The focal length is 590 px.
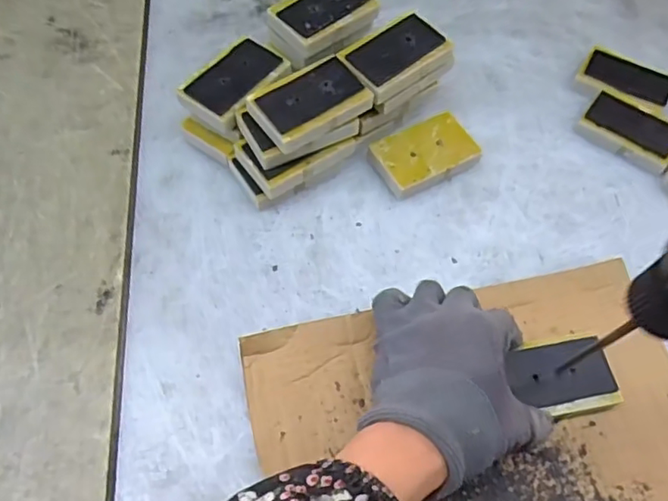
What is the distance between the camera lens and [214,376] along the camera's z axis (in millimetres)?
398

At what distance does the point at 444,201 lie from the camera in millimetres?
480

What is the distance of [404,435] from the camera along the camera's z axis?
29.8 cm

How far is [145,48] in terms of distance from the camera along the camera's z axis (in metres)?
0.545

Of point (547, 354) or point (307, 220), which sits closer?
point (547, 354)

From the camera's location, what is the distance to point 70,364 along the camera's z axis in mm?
394

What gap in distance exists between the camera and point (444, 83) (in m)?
0.536

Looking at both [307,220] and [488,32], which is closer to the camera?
[307,220]

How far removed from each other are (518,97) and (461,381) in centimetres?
32.9

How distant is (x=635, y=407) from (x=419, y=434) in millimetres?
190

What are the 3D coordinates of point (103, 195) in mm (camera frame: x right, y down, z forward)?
(-180, -43, 461)

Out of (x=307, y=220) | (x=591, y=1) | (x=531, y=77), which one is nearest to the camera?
(x=307, y=220)

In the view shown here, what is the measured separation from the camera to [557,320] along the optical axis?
426 millimetres

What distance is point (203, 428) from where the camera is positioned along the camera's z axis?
38.1cm

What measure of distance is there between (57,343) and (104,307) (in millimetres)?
38

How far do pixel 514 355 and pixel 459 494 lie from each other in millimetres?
95

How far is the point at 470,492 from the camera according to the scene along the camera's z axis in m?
0.364

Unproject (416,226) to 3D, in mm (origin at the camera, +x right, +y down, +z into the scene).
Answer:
(65, -19, 465)

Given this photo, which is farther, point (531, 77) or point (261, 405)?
point (531, 77)

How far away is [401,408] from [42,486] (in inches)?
8.84

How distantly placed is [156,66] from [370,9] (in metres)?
0.198

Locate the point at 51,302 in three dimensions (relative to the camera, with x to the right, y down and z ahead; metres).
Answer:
(-0.198, 0.036, 0.415)

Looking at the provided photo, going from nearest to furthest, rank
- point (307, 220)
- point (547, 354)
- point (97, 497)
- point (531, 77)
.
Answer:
point (97, 497) < point (547, 354) < point (307, 220) < point (531, 77)
